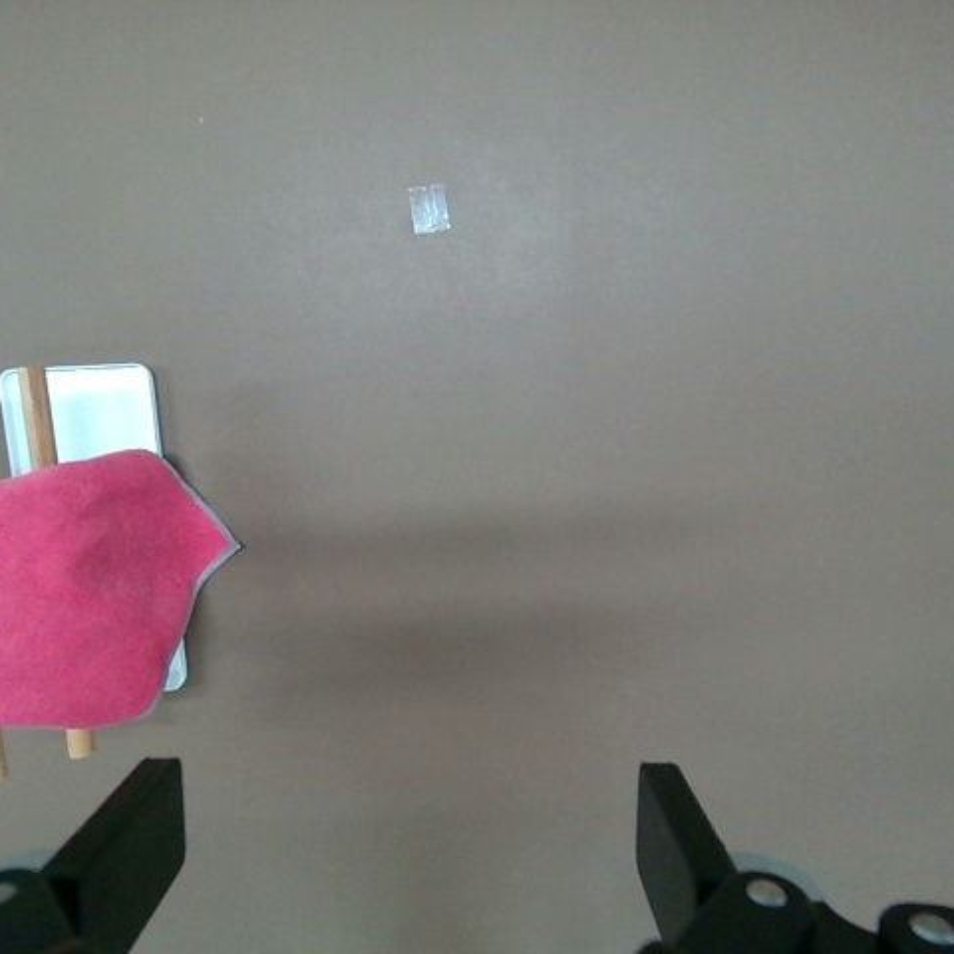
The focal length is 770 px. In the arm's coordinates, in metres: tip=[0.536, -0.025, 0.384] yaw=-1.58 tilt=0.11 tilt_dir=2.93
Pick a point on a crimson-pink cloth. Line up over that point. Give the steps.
Crimson-pink cloth: pixel (66, 571)
Spot straight below the gripper: (459, 468)
Offset right in the image ~ -0.229 m
Offset up in the image ~ -0.037 m
Image right, in the arm's axes = (cos(yaw), sin(yaw)) = (cos(-1.58), sin(-1.58)) = (-0.009, -1.000)
Image up, in the arm's axes = (-sin(yaw), cos(yaw)) = (1.000, -0.009)
Move = offset right * image right + offset up * image up = -0.229 * (-0.009, -1.000) + (-0.037) * (1.000, -0.009) = (-0.035, 0.229) m
New position = tip + move = (0.536, -0.025) + (-0.035, 0.229) = (0.501, 0.204) m
Length of the move = sqrt((-0.035)**2 + 0.229**2) = 0.232 m
Already lined up (within 0.02 m)? 0.232 >= 0.02, so no
